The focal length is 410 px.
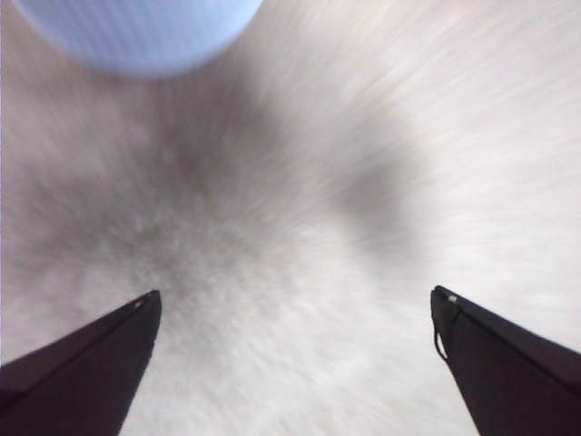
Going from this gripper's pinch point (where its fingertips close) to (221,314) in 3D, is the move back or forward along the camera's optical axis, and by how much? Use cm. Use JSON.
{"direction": "forward", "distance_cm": 4.1}

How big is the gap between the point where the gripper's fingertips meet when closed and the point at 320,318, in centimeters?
5.2

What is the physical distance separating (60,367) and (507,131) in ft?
0.63

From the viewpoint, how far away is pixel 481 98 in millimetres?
188

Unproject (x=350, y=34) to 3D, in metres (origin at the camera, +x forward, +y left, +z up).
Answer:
(0.178, -0.023, 0.079)

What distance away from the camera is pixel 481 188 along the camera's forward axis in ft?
0.62

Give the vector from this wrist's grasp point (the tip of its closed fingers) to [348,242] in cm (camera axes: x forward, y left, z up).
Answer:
(4.9, -2.3, 1.6)

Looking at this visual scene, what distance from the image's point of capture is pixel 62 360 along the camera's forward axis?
87mm

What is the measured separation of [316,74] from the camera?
0.18 metres

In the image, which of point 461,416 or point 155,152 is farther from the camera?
point 461,416

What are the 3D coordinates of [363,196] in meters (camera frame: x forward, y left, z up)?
(0.182, -0.029, 0.010)

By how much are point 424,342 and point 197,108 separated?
0.469 ft

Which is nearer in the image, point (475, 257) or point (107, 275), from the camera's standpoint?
point (107, 275)

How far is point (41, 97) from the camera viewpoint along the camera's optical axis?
0.16m

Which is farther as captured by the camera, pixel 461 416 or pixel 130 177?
pixel 461 416

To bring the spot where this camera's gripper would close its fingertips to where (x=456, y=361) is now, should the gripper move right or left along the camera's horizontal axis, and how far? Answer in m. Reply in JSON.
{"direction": "right", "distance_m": 0.045}

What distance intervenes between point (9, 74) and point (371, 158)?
0.15 m

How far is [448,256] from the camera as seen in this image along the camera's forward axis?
188 mm

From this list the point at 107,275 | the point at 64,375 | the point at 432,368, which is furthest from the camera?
the point at 432,368

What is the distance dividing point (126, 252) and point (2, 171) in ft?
0.19

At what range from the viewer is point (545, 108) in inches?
7.59

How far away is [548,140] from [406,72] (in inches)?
2.98

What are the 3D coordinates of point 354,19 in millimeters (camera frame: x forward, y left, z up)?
(178, -25, 86)

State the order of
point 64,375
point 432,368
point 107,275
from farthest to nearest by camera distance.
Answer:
point 432,368
point 107,275
point 64,375

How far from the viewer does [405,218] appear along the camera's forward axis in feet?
0.61

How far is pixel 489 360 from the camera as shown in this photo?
101 mm
